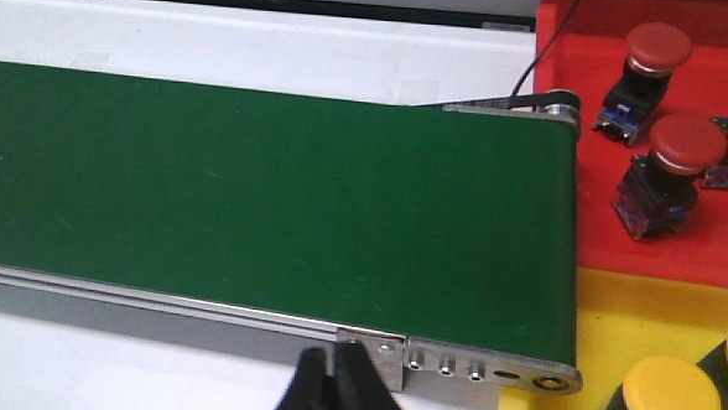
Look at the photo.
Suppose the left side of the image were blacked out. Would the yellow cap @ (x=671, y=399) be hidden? no
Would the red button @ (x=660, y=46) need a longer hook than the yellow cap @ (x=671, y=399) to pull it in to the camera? yes
